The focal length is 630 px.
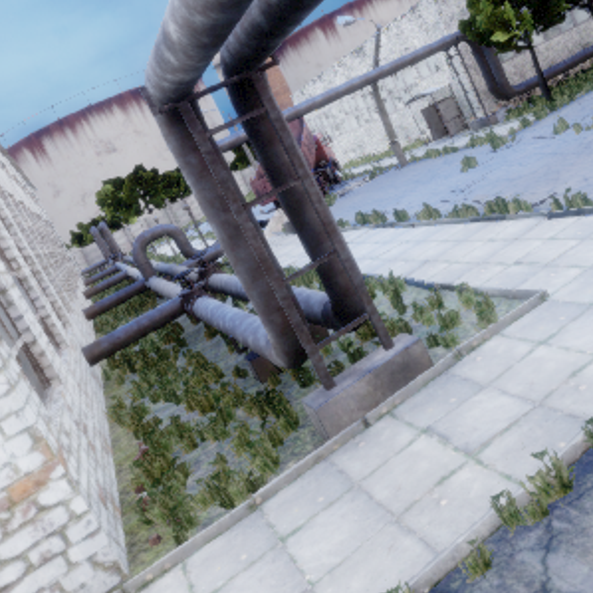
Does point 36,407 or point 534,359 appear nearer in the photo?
point 534,359

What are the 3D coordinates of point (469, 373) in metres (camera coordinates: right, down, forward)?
(2.35, 1.00, 8.44)

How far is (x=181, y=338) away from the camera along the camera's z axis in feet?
66.0

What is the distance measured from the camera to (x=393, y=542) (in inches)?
242

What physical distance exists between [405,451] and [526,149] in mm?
17000

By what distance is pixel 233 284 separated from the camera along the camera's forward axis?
654 inches

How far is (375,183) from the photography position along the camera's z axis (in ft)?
110

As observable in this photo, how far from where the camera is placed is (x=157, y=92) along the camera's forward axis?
24.6 ft

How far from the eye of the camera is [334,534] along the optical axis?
684 cm

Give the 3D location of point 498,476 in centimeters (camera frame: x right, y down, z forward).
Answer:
(200, 172, 622)

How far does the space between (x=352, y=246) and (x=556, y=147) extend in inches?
289

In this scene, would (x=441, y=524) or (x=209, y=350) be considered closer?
(x=441, y=524)

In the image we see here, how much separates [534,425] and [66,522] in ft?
17.8

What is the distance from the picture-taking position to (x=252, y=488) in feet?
27.7

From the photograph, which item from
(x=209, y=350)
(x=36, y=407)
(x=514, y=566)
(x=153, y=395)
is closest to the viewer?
(x=514, y=566)

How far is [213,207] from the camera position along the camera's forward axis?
8.43 meters

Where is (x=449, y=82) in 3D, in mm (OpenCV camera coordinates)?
(9187, -12823, 35773)

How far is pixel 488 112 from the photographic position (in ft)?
114

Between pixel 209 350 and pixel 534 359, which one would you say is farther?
pixel 209 350

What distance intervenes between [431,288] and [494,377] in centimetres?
340

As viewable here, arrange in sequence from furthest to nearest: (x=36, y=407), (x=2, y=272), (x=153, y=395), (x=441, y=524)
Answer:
(x=153, y=395) → (x=2, y=272) → (x=36, y=407) → (x=441, y=524)

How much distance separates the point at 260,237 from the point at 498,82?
28.7 meters

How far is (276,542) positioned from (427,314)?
4729 mm
